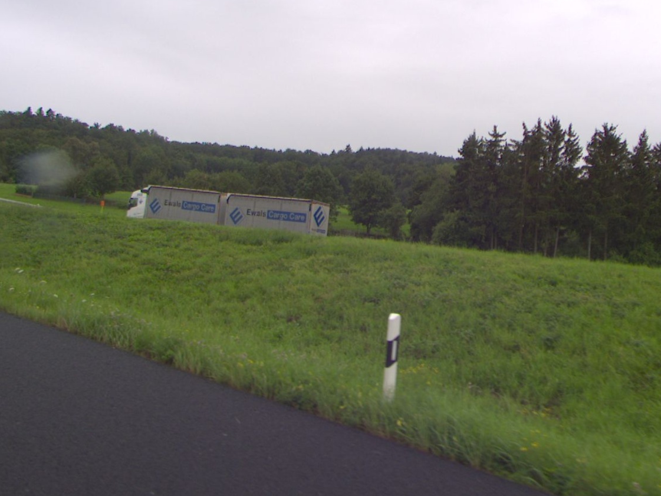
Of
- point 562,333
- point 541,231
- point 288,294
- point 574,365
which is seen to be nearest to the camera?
point 574,365

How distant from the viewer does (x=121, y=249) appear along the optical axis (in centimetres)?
1643

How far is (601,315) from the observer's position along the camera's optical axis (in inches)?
380

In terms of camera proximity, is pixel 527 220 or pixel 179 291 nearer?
pixel 179 291

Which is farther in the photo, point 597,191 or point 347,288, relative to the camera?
point 597,191

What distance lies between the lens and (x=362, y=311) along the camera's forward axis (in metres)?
10.7

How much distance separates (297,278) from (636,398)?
739cm

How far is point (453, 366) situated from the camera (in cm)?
839

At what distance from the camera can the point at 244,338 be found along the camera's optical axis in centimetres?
951

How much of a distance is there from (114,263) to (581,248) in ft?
180

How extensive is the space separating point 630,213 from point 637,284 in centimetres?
5878

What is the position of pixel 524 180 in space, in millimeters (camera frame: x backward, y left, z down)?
(-59066, -20308, -6865)

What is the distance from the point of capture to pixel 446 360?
8.56 m

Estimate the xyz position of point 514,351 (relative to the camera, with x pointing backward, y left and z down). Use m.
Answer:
(-8.83, -2.89, 1.55)

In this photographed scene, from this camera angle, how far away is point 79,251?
16701 mm

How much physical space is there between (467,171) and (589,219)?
17.2 meters

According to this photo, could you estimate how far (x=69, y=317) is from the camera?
822 cm

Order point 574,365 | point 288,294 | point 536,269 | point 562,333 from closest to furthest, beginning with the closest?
1. point 574,365
2. point 562,333
3. point 288,294
4. point 536,269

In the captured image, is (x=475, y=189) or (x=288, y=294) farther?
(x=475, y=189)

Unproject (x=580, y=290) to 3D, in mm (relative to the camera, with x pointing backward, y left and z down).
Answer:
(-11252, -5041, 823)

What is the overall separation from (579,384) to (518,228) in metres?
55.2

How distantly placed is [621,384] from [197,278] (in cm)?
941

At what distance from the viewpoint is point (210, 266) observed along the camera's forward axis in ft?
47.5
